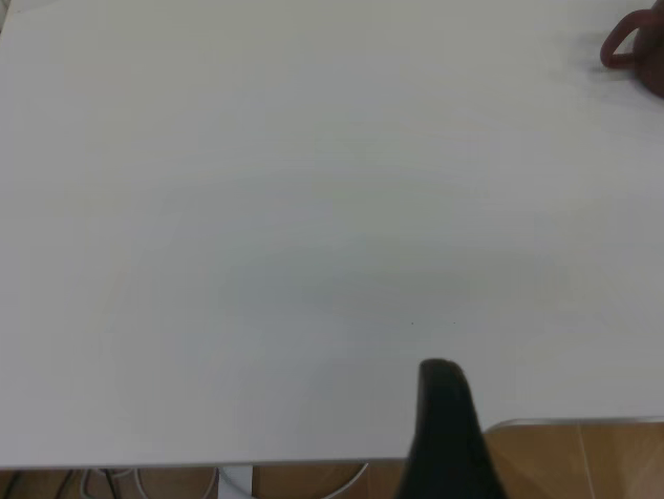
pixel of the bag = not visible
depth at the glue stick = not in the image
